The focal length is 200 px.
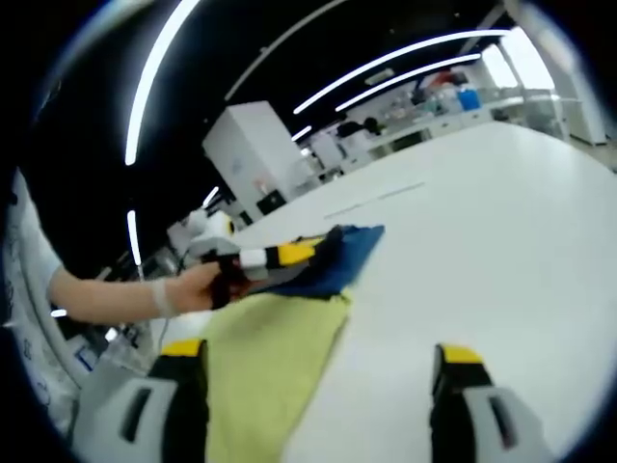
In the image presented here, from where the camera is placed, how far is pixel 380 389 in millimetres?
114

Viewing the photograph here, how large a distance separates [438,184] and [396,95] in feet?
20.53

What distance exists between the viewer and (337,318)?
0.640 ft

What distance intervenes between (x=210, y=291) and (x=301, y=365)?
16.9 cm

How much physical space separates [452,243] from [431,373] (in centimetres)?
14.6

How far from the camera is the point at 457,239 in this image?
0.623 feet

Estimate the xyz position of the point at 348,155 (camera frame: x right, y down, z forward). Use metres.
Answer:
(0.382, -1.166, 2.296)

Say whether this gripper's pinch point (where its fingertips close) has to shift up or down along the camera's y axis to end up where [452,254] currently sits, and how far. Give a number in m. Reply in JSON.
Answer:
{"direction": "up", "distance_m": 0.051}

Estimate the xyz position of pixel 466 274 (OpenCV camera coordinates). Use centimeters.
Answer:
(13.5, 2.2, 14.8)

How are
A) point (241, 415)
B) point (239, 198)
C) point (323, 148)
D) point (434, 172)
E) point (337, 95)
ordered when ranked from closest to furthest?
point (241, 415), point (434, 172), point (323, 148), point (239, 198), point (337, 95)

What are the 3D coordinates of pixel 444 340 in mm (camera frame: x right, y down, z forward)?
(92, 66, 115)

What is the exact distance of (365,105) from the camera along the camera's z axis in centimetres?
484.7

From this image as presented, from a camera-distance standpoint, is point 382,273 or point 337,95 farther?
point 337,95

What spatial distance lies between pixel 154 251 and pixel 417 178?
20.598 ft

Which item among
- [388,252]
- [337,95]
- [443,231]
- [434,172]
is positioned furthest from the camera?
[337,95]

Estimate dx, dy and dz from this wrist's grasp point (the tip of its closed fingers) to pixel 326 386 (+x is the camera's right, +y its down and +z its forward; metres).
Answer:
(-0.004, 0.056, 0.011)

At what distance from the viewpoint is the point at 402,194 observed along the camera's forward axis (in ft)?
1.28

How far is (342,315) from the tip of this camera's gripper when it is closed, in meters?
0.07

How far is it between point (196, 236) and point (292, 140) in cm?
355.3

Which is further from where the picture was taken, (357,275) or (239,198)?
(239,198)

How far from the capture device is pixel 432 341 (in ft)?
0.40

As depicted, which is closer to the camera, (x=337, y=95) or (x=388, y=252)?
(x=388, y=252)

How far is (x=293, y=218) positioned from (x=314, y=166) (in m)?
2.08

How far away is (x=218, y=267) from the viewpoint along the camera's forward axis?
0.834 ft

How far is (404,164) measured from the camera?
1.937ft

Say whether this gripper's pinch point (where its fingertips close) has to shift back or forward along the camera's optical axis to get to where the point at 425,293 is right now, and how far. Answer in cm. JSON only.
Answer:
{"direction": "forward", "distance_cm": 3.6}

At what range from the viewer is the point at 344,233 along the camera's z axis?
376mm
